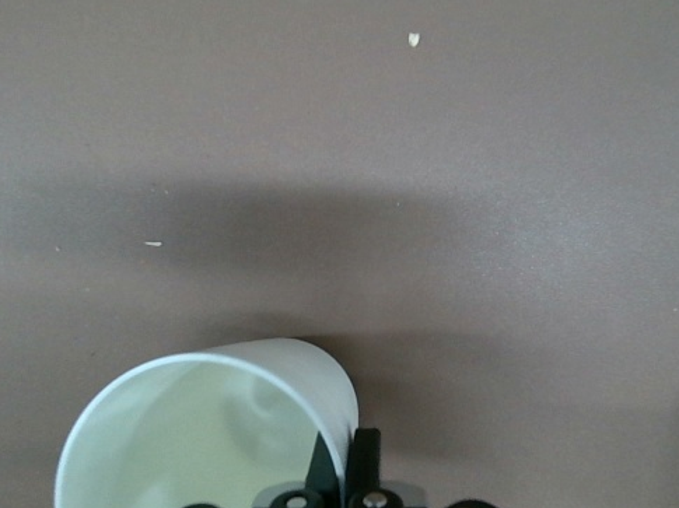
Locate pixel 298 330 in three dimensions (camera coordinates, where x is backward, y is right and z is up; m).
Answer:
(-0.211, -0.015, -0.030)

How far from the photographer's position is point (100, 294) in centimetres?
22.0

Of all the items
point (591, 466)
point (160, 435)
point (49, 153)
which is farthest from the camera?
point (49, 153)

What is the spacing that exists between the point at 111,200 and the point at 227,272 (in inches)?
2.11

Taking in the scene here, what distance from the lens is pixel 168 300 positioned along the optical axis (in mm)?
217

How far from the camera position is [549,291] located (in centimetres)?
19.8

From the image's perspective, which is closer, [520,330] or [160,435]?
[160,435]

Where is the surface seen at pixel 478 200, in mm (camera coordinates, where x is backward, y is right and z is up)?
(-200, 52, 20)

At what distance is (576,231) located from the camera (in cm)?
19.6

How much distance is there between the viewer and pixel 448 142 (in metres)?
0.201

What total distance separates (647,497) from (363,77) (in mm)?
194

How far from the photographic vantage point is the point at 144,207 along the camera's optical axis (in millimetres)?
217

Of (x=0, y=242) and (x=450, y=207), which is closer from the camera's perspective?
(x=450, y=207)

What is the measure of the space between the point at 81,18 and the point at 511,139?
17.1 cm

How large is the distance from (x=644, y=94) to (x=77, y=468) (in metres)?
0.218

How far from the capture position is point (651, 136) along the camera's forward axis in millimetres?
191

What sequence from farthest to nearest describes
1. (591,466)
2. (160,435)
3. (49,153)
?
(49,153), (591,466), (160,435)

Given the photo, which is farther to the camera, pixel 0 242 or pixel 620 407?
pixel 0 242

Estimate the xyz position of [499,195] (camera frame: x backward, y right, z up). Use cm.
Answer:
(-19.9, 6.0, 2.2)

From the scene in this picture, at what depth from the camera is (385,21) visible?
202 millimetres

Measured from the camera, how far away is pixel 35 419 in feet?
0.741

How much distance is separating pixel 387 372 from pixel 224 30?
0.475 ft

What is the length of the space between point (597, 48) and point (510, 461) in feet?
0.522
